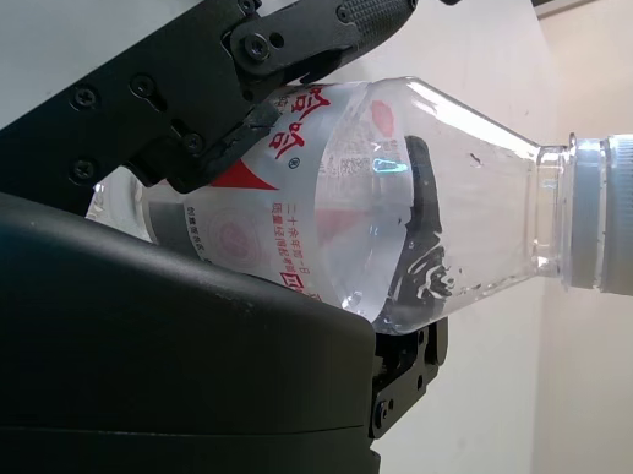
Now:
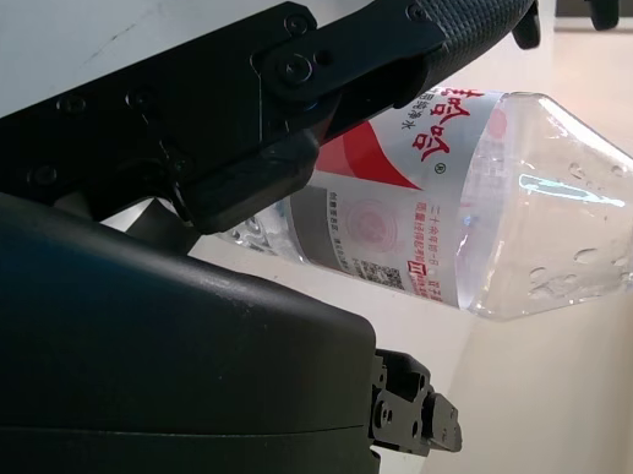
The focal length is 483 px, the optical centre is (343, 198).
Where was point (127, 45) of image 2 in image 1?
out of view
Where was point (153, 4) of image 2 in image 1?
out of view
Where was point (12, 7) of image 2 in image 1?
out of view
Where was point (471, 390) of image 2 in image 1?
[567, 425]
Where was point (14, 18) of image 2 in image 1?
out of view
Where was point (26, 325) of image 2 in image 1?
on the gripper
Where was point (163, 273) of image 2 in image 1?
on the gripper
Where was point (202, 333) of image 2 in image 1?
on the gripper
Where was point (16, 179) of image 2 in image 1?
on the gripper
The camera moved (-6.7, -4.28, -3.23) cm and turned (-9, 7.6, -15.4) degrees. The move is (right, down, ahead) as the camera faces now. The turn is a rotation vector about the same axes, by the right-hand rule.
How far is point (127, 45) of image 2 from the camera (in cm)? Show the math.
In image 1: out of view, so can't triangulate
Depth by eye ≈ 15.0 cm
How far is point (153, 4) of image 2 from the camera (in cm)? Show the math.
In image 1: out of view, so can't triangulate
Depth by eye ≈ 15.4 cm
